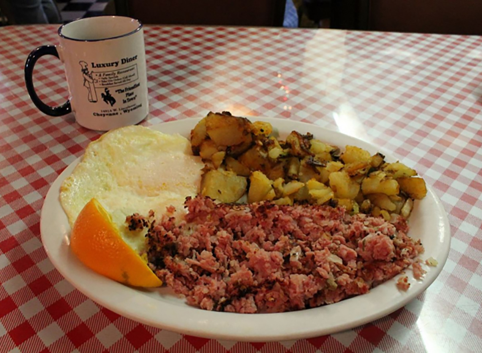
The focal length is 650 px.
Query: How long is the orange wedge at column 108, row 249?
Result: 6.5cm
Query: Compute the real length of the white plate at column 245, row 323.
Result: 24.6cm
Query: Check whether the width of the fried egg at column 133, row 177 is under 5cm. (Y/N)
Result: N
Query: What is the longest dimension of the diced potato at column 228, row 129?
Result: 3.9cm
